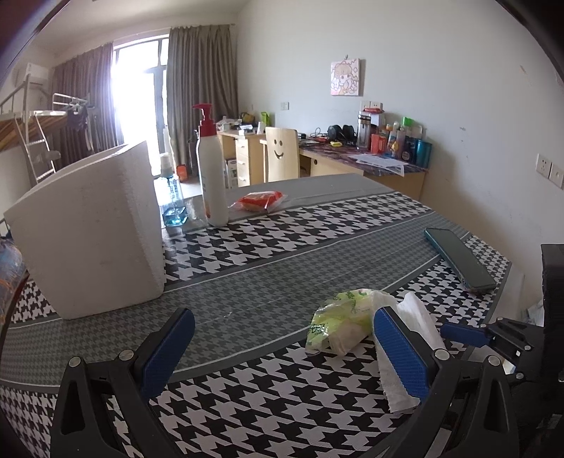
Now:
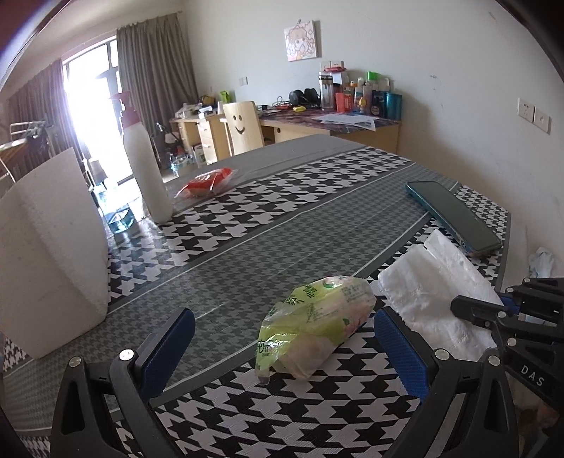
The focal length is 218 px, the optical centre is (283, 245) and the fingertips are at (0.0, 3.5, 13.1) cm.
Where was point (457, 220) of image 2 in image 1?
[462, 263]
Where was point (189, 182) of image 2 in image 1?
[244, 197]
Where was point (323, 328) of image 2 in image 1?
[360, 319]
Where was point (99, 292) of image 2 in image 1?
[160, 272]
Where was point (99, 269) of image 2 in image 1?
[159, 253]
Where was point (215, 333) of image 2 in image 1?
[272, 319]
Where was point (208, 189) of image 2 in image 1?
[262, 207]
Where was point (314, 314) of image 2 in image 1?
[354, 309]
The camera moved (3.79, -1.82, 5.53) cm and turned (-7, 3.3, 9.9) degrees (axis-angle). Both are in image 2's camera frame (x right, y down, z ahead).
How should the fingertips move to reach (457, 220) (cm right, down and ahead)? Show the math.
Same point in image 1: (462, 263)
Lens distortion: too large to triangulate
Estimated depth ≈ 19.9 cm
Right of the camera ≈ 21.0 cm
Down from the camera ≈ -3.0 cm
Offset = (right, down, depth) − fingertips = (21.0, -3.0, 19.9) − (0.0, 3.5, 13.1) = (21.0, -6.5, 6.8) cm
Would closing now pinch that exact spot? no
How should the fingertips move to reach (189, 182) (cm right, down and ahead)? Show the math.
Same point in image 1: (244, 197)
Lens distortion: too large to triangulate
Estimated depth ≈ 31.1 cm
Right of the camera ≈ -14.8 cm
Down from the camera ≈ -9.9 cm
Offset = (right, down, depth) − fingertips = (-14.8, -9.9, 31.1) − (0.0, 3.5, 13.1) = (-14.8, -13.4, 18.0) cm
Would closing now pinch that exact spot? no
